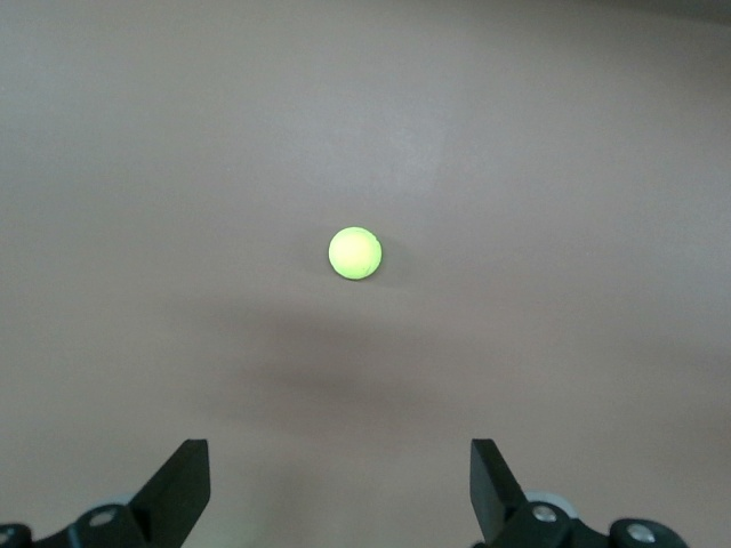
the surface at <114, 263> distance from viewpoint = 0.595 metres
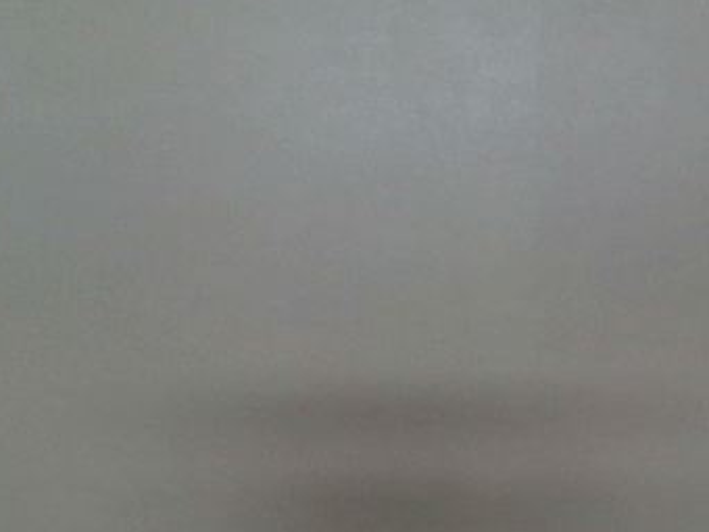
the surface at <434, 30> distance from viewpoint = 0.574 metres
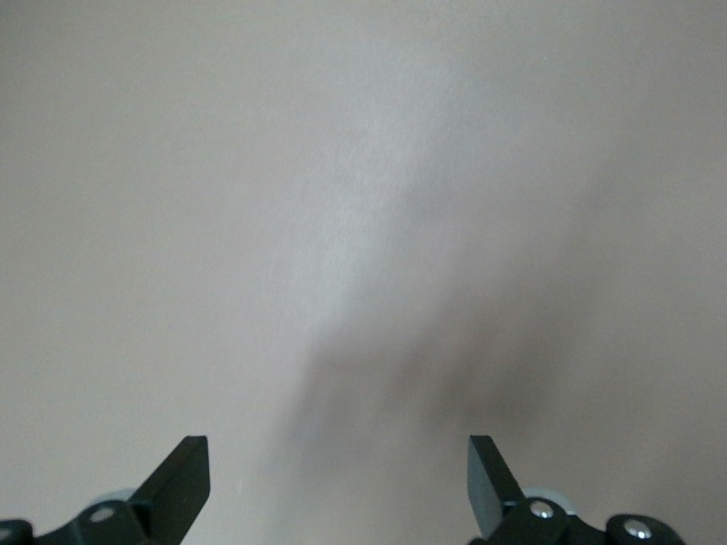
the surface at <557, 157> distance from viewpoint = 0.213 metres
